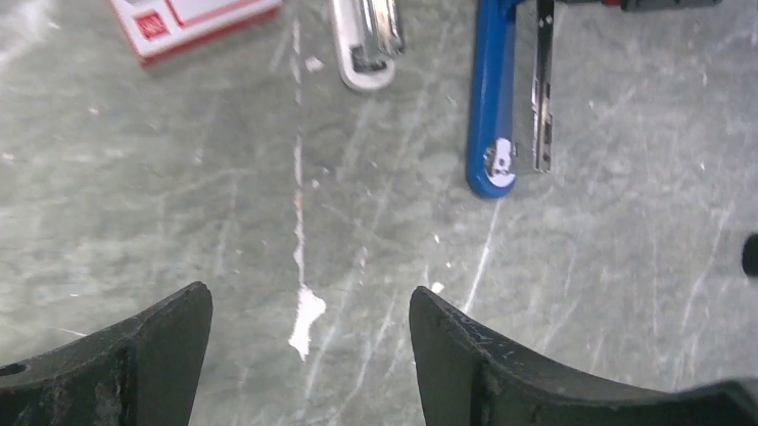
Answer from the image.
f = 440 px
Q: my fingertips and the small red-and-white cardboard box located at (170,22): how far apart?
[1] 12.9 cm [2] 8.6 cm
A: 1
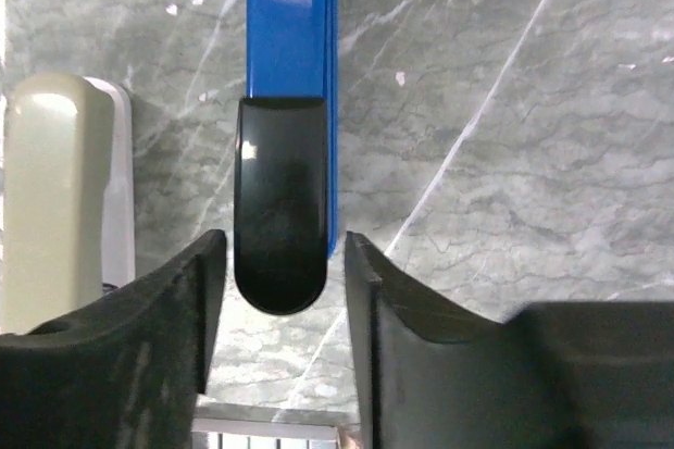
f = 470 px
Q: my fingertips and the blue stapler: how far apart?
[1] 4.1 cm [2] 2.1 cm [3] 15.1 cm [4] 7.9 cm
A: 1
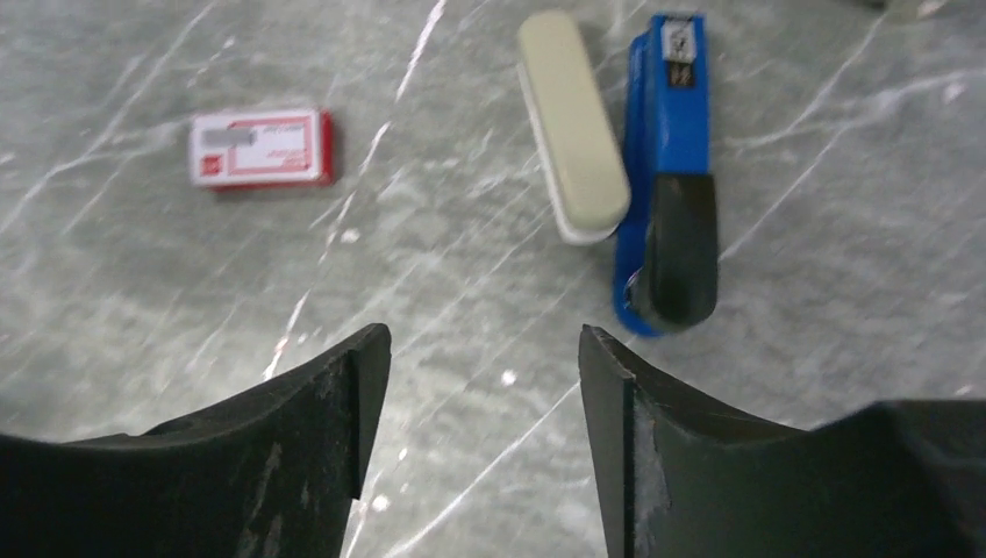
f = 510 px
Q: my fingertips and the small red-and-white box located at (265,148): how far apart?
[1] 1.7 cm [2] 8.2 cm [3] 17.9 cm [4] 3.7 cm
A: 3
